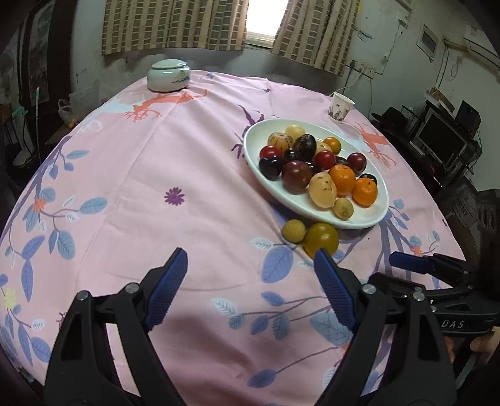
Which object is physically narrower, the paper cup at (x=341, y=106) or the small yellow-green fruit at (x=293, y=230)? The small yellow-green fruit
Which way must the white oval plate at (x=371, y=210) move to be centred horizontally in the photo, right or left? Left
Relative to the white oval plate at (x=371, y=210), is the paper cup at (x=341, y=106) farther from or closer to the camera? Farther
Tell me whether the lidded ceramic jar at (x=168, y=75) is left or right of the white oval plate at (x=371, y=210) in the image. Left
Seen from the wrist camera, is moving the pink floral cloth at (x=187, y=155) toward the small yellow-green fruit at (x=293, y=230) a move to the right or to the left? Right
